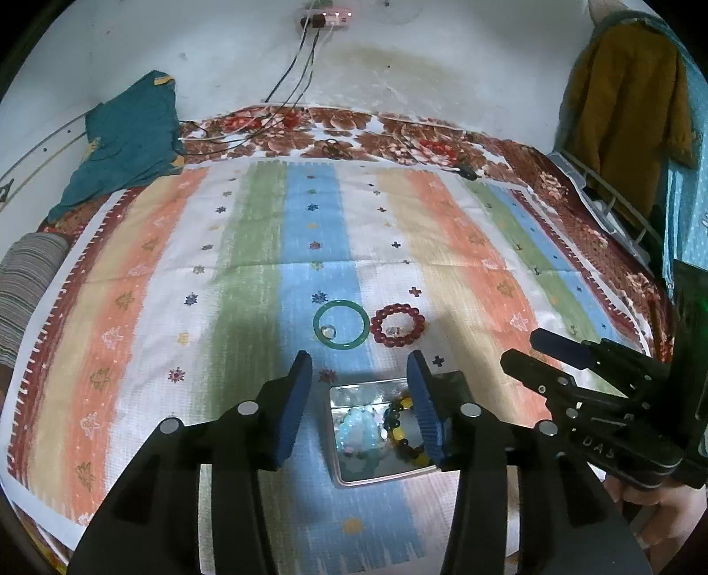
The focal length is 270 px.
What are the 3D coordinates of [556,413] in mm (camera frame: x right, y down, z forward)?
(103, 63, 103)

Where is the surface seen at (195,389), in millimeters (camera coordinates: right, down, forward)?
(-187, 112, 256)

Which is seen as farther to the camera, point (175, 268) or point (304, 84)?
point (304, 84)

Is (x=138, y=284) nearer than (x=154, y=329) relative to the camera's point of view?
No

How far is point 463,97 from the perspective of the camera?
0.83m

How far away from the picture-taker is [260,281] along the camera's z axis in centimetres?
38.1

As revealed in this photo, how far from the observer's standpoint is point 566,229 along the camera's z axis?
72.1 cm

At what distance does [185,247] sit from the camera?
0.40 meters

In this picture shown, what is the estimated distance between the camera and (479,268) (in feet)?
1.55

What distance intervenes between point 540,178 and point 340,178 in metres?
0.86

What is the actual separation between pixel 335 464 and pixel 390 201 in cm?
52.6

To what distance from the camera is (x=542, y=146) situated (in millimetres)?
983

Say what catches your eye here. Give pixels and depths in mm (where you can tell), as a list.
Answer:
- pale blue bracelet (358, 431)
- floral blanket (398, 132): 824 mm
- power strip (328, 15)

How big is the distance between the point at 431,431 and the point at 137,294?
44.3cm

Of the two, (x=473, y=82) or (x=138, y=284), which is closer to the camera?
(x=138, y=284)

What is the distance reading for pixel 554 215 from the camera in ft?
2.52

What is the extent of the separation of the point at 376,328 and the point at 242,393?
18.8cm

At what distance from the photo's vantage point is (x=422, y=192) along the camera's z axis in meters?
0.64
